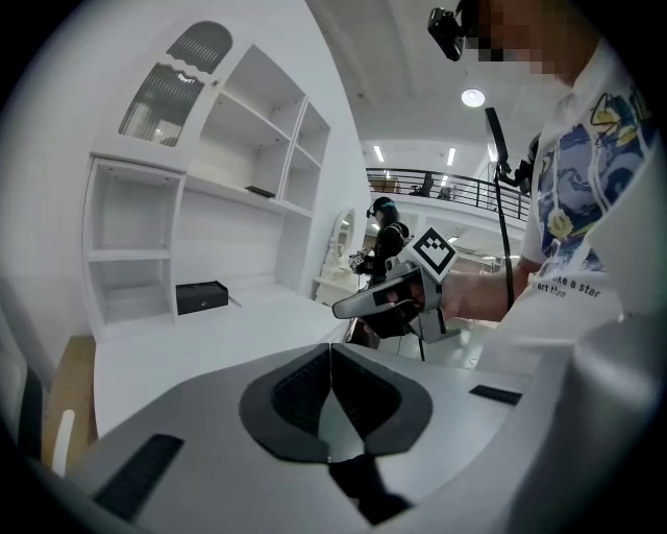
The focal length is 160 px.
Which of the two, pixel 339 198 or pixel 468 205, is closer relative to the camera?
pixel 339 198

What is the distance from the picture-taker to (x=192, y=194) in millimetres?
498

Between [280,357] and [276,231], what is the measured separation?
101.2cm

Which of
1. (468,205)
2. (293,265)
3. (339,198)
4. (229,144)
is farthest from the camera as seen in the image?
(468,205)

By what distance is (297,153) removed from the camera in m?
0.710

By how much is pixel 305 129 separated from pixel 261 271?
3.251ft

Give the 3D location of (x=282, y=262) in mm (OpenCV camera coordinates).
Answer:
(-336, -36, 1059)

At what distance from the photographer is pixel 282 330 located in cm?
58.0

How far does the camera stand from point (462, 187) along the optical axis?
141.19 inches

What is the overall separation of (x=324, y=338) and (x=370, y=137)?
5.394 metres

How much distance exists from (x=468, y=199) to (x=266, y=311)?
5.558 meters

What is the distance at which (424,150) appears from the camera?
369.5cm

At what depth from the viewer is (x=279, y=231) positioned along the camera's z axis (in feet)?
3.340

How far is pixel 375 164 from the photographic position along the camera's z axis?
452.6 cm

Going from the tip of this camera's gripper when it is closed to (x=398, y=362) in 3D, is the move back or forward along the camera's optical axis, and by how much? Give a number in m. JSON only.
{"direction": "back", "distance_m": 0.034}

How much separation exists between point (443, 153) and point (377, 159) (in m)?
2.052

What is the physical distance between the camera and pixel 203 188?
1.549 feet

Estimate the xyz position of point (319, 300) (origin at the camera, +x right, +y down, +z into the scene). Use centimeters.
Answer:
(-11.9, 32.7, 151.0)

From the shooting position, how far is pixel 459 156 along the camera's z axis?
334.9cm

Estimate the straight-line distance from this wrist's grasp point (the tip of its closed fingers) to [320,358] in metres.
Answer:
0.024

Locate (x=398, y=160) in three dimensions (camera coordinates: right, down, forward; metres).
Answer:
(2.105, -3.379, 4.165)

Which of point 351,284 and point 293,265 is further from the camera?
point 351,284

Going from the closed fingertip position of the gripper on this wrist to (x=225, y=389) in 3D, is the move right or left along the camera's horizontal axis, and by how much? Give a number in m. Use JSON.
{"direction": "left", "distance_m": 0.052}

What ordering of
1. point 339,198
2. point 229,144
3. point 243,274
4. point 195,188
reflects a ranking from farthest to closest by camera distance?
point 339,198 → point 243,274 → point 229,144 → point 195,188

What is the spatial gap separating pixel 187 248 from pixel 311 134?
39.96 inches

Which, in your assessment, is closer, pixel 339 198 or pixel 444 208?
pixel 339 198

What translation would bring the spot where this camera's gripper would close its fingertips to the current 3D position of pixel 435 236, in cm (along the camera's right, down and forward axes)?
(14.1, -9.8, 9.0)
